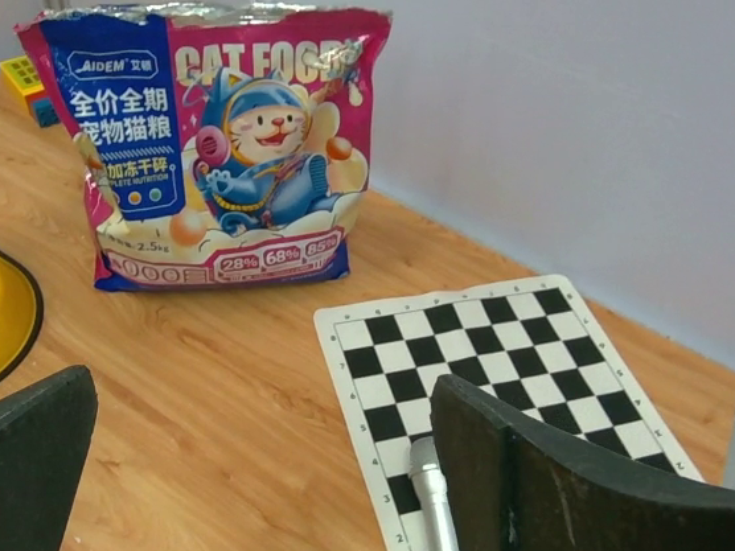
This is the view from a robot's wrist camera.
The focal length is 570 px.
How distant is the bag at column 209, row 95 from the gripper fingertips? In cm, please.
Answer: Roughly 41.2 centimeters
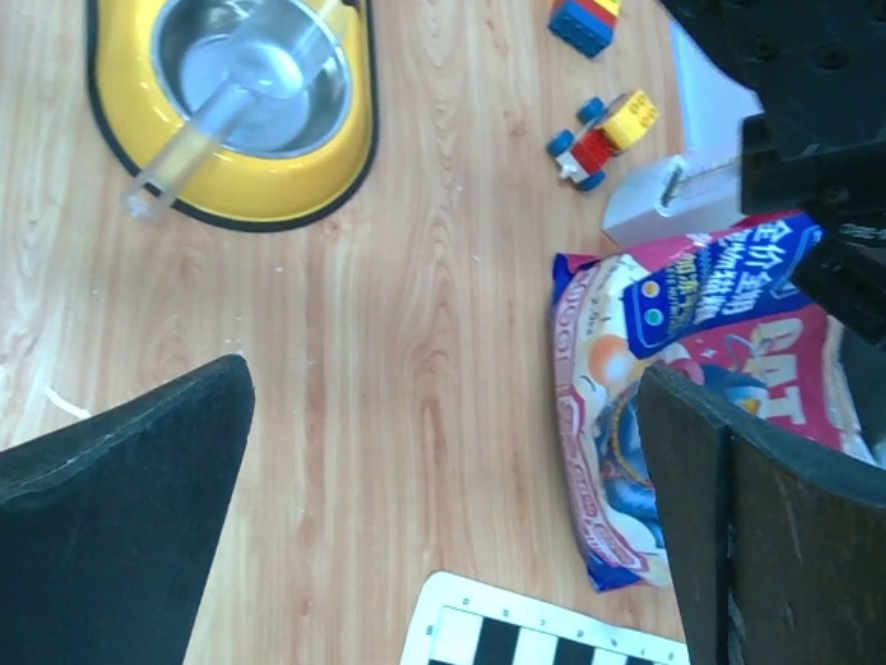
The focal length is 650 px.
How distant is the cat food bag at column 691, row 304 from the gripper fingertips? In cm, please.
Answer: Roughly 31.9 centimeters
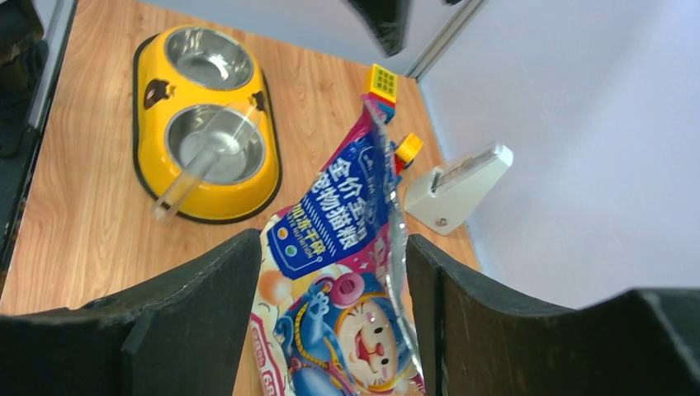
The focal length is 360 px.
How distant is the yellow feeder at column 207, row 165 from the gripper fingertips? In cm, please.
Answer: Roughly 36.7 centimeters
